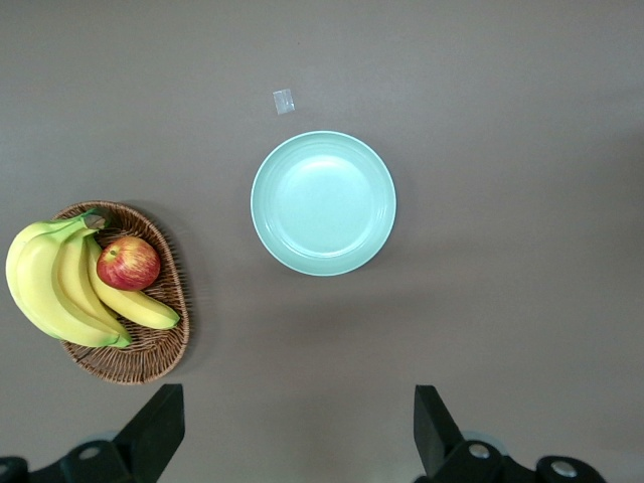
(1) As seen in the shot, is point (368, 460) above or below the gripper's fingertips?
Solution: below
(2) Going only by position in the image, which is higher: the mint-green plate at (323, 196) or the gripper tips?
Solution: the mint-green plate at (323, 196)
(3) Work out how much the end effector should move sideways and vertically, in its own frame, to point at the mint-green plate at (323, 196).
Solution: right by 7 mm, then up by 97 mm
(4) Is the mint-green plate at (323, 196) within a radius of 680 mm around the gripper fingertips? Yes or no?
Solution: yes
